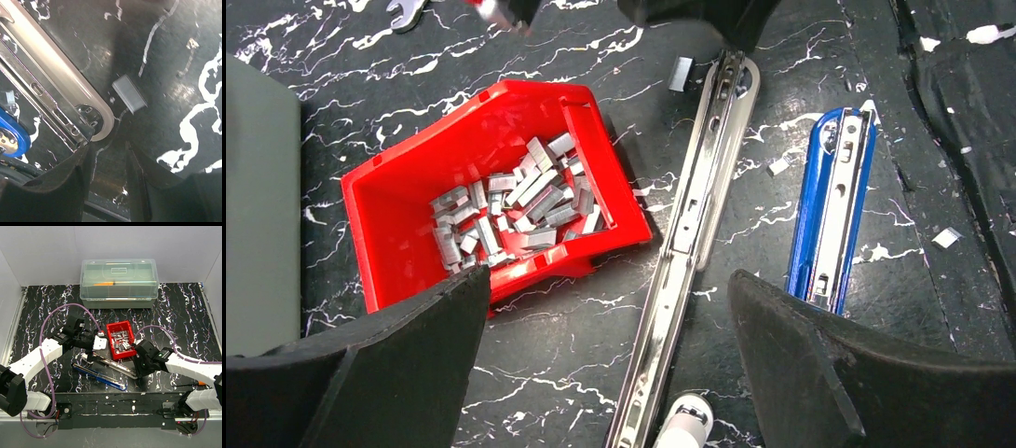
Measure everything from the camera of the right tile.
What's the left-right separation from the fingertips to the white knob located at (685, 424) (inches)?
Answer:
1.7 in right
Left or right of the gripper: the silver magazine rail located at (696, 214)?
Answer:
right
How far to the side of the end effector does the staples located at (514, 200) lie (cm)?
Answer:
7.3 cm left
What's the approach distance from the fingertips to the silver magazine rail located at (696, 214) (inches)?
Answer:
3.5 in
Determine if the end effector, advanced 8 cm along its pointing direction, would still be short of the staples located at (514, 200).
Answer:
yes
